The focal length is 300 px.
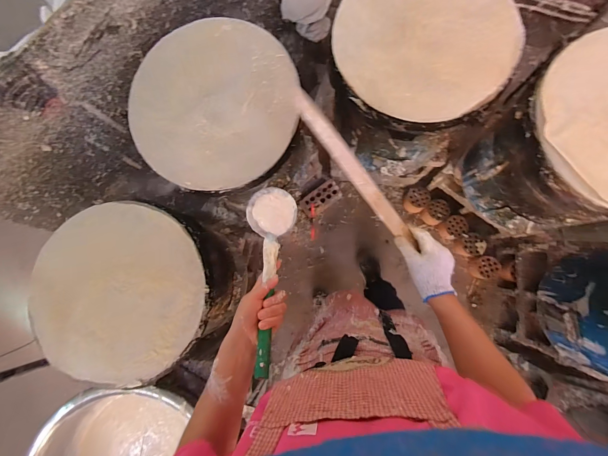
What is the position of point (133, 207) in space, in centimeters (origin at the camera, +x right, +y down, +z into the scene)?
(-35.6, -4.4, 62.1)

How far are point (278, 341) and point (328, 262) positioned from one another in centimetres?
41.8

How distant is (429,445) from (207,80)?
2.290 feet

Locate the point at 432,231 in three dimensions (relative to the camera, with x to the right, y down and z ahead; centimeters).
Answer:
(58.0, 1.4, 134.6)

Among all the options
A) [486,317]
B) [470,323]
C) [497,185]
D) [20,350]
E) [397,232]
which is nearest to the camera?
[470,323]

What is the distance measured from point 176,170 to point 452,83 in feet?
1.960

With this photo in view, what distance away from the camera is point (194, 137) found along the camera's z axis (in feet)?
2.021

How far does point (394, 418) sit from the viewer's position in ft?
0.930

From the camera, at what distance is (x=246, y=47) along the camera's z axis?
641 mm

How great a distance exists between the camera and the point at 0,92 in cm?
64.0

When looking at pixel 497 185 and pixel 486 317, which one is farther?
pixel 486 317

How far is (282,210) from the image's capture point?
55.6cm

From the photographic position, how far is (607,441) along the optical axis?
0.775m

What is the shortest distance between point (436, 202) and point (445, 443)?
1.171 metres

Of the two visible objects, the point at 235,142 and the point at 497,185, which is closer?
the point at 235,142

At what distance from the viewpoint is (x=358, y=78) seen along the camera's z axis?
0.619 meters

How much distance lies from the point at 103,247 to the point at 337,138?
528mm

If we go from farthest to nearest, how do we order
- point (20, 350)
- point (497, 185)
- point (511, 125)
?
point (20, 350), point (497, 185), point (511, 125)

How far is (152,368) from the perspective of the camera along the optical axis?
0.564 m

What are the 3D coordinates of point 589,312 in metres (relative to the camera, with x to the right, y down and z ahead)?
(0.701, 0.207, 0.729)

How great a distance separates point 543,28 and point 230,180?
1.064 metres

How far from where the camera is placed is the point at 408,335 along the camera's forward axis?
2.008 feet

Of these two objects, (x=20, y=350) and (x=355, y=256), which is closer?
(x=20, y=350)
